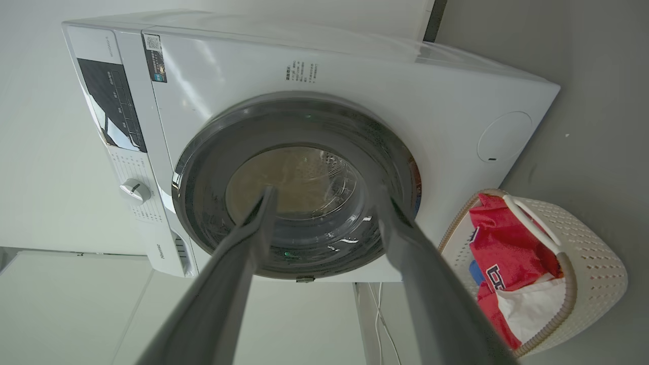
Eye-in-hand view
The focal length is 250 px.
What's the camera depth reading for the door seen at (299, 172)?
54.1 cm

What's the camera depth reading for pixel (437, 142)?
47.7 cm

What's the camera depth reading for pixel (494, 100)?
43.8 cm

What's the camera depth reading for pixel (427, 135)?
46.5 cm

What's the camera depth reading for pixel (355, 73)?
38.8 cm

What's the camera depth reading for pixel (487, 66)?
48.7 cm

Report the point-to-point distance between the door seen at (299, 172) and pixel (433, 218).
34.1 cm

